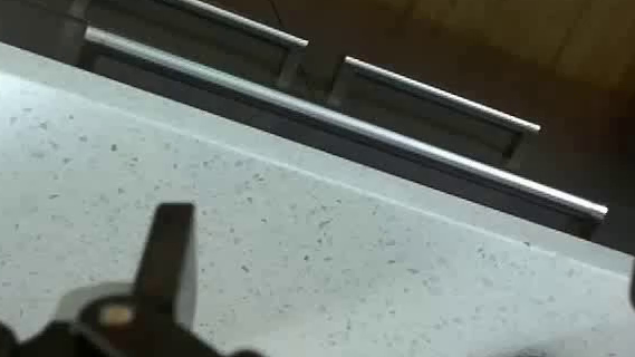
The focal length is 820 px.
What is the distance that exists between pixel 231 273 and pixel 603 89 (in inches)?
41.81

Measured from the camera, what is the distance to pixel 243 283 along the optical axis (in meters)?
0.415

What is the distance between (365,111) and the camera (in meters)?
0.548

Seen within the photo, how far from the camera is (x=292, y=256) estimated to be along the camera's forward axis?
1.350 feet

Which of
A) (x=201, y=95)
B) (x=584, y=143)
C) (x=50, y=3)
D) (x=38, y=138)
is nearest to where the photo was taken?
(x=38, y=138)

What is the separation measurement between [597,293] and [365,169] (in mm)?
145

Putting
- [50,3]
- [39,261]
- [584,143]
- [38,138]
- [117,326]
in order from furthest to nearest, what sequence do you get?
1. [584,143]
2. [50,3]
3. [39,261]
4. [38,138]
5. [117,326]

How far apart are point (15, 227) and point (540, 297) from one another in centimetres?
27.1

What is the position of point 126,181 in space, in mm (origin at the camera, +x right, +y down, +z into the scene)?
(-90, 1, 381)

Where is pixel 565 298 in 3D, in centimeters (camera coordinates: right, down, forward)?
(13.0, 6.3, 44.6)

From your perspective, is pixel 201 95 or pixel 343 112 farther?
pixel 343 112

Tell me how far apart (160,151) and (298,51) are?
0.226 m

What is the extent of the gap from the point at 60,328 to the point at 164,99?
279mm

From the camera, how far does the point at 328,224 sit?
0.407 meters

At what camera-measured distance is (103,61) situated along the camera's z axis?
16.70 inches

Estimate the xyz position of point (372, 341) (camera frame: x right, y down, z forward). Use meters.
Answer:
(0.028, 0.086, 0.441)

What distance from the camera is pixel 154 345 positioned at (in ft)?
0.354

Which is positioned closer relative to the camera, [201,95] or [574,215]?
[201,95]

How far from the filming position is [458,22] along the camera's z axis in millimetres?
1319

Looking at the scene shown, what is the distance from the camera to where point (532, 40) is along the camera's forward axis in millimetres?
1352

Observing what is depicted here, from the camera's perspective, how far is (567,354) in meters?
0.463

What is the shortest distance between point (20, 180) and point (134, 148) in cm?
5.5

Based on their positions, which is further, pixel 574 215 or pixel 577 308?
pixel 574 215
